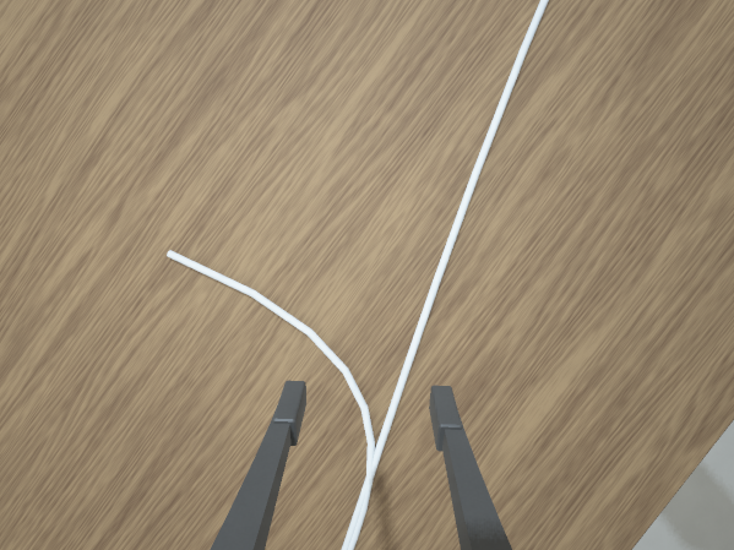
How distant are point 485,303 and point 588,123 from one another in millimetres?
136

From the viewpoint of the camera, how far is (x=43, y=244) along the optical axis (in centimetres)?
30.4

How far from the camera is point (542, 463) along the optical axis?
0.274 m

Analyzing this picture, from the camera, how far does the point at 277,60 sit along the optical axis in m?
0.295

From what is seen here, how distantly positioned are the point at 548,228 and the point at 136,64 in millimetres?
310

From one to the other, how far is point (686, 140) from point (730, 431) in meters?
0.984

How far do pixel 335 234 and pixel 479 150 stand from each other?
0.113 meters

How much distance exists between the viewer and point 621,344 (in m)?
0.272

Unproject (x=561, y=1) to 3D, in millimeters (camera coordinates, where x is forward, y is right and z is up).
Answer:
(282, 129, 182)

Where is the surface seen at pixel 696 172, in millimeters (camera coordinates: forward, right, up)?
(272, 213, 66)

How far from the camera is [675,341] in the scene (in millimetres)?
270

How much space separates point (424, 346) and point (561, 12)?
0.240 meters

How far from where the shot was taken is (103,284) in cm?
30.0

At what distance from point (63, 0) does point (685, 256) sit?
1.533 ft

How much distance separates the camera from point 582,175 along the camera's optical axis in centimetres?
27.8

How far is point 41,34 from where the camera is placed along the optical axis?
0.309m

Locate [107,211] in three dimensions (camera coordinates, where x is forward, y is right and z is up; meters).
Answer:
(0.301, -0.186, 0.045)

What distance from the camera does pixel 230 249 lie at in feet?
0.963
